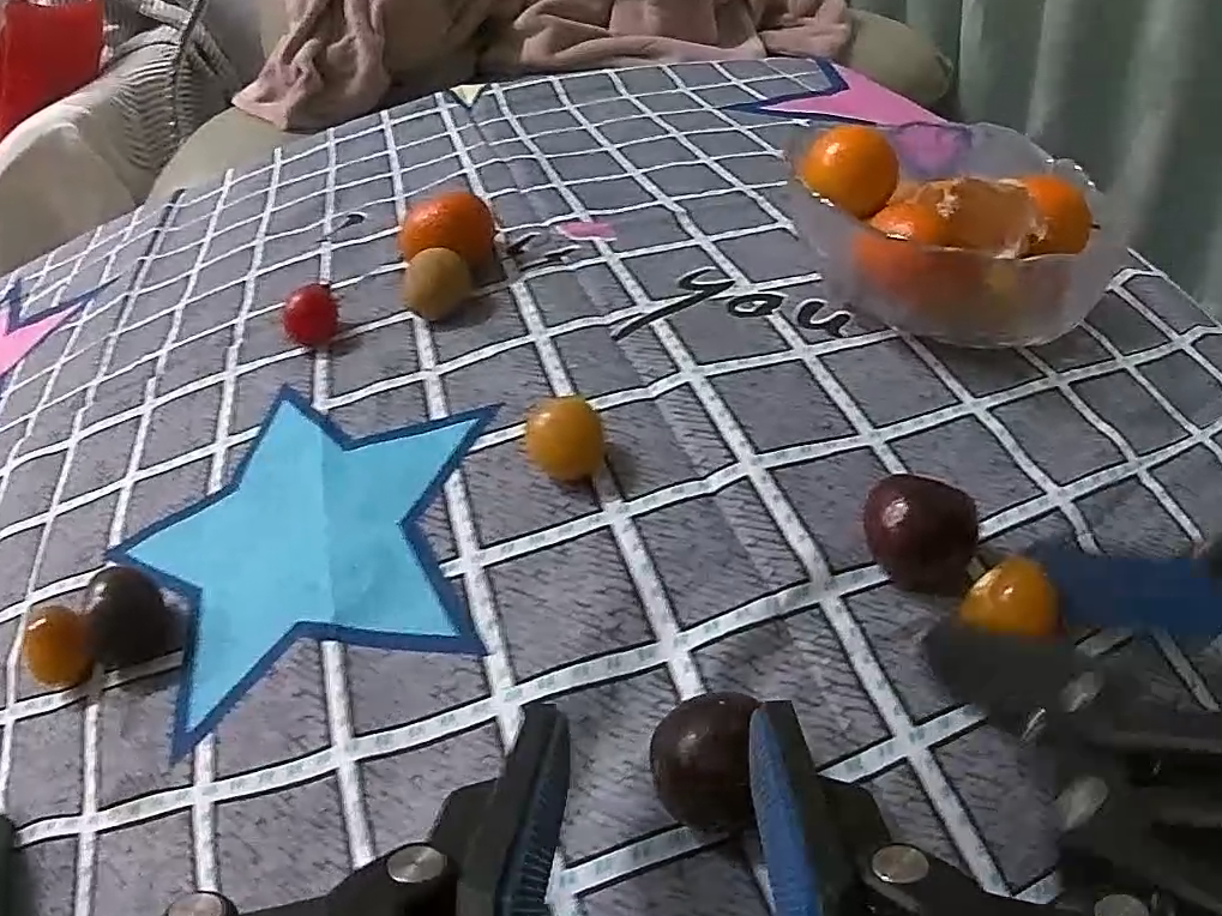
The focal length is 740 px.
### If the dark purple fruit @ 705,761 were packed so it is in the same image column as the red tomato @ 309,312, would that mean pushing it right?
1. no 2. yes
1.

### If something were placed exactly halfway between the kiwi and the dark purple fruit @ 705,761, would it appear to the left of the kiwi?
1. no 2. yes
1.

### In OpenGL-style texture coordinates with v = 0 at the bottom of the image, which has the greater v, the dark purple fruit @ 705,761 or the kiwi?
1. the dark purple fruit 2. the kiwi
2.

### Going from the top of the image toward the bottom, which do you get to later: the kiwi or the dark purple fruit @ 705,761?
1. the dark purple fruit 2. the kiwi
1.

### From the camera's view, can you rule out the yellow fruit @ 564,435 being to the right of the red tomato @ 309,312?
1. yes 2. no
2.

